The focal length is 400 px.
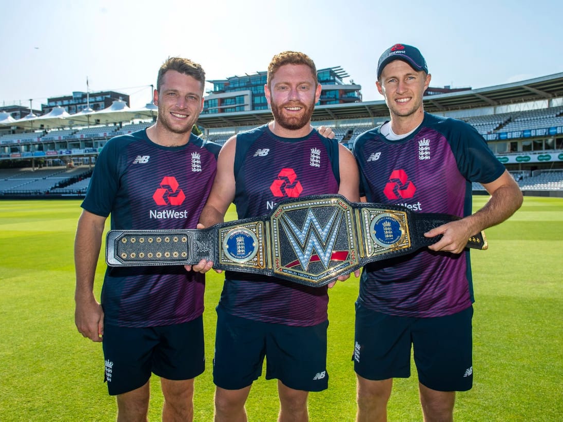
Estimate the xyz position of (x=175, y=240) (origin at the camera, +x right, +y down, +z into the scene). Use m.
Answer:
(-0.59, 0.16, 2.25)

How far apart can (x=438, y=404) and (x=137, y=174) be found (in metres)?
2.42

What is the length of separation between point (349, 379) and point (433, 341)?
3.98 ft

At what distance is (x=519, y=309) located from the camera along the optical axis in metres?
4.88

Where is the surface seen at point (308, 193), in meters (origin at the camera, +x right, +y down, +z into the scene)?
(0.18, -0.12, 2.57)

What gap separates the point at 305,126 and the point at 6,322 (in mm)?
4505

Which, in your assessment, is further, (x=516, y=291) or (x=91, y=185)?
(x=516, y=291)

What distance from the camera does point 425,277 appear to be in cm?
248

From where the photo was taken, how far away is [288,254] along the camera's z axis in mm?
2176

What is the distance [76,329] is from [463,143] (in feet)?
14.9

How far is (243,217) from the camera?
270 centimetres

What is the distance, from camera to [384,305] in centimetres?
252

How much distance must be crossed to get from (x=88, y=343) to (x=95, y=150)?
2334 inches

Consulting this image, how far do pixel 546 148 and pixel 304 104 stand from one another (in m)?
48.7

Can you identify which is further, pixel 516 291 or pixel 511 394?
pixel 516 291

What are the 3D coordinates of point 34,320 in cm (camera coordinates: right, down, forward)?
(-299, 133, 495)

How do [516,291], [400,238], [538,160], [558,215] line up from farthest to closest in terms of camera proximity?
1. [538,160]
2. [558,215]
3. [516,291]
4. [400,238]

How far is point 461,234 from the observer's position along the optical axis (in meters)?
2.19

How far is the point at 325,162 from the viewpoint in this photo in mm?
2665

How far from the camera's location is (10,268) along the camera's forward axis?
796 cm

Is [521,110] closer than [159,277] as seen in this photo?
No

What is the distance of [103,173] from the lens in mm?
2672

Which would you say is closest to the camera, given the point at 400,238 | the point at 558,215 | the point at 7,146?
the point at 400,238
